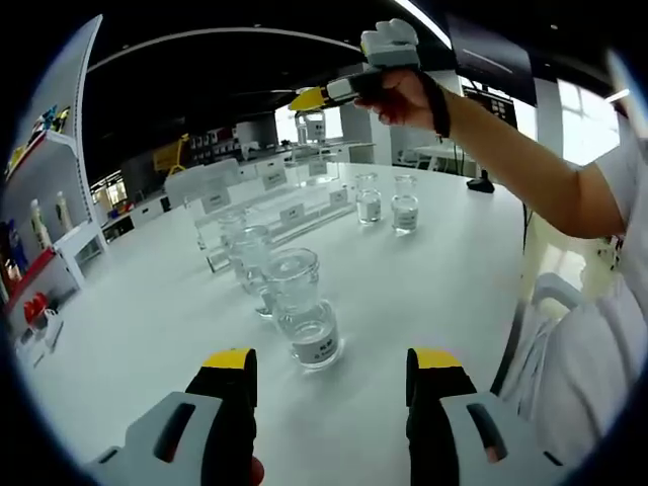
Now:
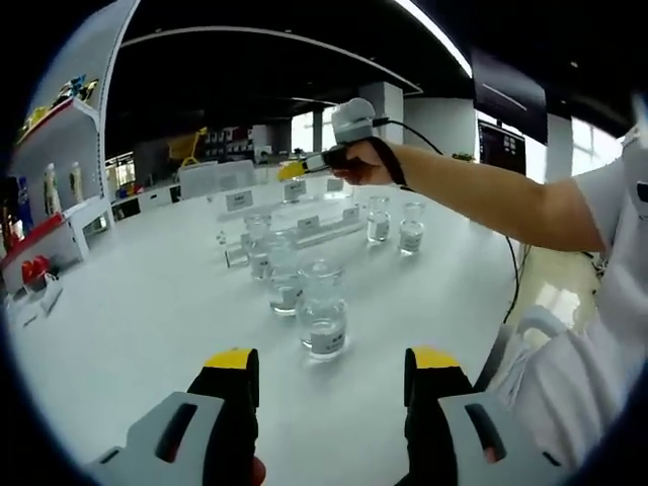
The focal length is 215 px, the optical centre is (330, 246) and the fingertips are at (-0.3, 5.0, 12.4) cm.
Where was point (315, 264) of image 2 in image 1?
[283, 263]
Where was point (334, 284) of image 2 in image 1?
[312, 282]
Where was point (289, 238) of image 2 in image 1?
[260, 234]
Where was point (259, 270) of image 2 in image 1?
[242, 273]
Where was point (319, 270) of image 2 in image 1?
[288, 270]
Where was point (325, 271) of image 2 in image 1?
[296, 270]
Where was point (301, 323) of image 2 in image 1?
[282, 332]
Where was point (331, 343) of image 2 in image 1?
[320, 351]
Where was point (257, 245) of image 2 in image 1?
[234, 246]
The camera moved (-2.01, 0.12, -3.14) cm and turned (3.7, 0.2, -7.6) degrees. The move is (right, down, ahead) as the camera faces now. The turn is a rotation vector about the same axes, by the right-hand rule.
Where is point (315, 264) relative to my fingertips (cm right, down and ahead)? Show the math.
Same point in image 1: (283, 263)
Lens distortion: small
Corrected for the turn = (283, 263) rotated by (-3.7, -0.2, 7.6) degrees = (279, 271)
Shift in x = 279 - 315 = -36 px
Pixels from centre = 279 - 330 = -51 px
Depth = (focal length * move right - pixels from centre * move ahead) / shift = (215 * (-2.01) - (-51) * (-3.14)) / (-36) = (-432.15 - 160.14) / (-36) = -592.29 / (-36) = 16.5 cm
Right of the camera = (x - centre x) * depth / focal length = (315 - 330) * 16.5 / 215 = -1.2 cm
Down from the camera = (y - centre y) * depth / focal length = (264 - 246) * 16.5 / 215 = 1.4 cm
From the fingertips = (right, down, depth) - fingertips = (-1.2, 1.4, 16.5) - (-0.3, 5.0, 12.4) = (-0.9, -3.6, 4.1) cm
Would closing now pinch that exact spot? no
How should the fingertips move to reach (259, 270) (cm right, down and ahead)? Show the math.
Same point in image 1: (242, 273)
Lens distortion: too large to triangulate
Depth: about 29.1 cm
Right of the camera: about -10.0 cm
Down from the camera: about 3.5 cm
From the fingertips = (right, down, depth) - fingertips = (-10.0, 3.5, 29.1) - (-0.3, 5.0, 12.4) = (-9.7, -1.5, 16.7) cm
Would closing now pinch that exact spot? no
